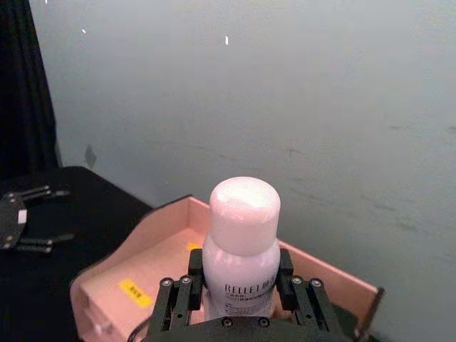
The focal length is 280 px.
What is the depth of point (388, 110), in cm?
30.8
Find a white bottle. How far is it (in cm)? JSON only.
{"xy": [241, 252], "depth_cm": 12.8}
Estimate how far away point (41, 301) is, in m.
0.40
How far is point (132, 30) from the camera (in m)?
0.54
